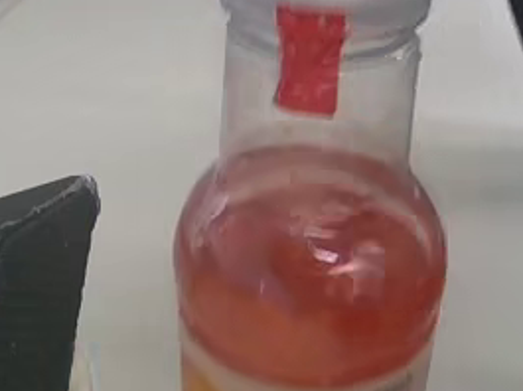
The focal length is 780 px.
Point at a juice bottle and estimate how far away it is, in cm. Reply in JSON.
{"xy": [310, 237], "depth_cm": 15.2}
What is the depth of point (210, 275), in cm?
15.7
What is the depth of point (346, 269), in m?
0.151
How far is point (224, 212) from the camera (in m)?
0.159
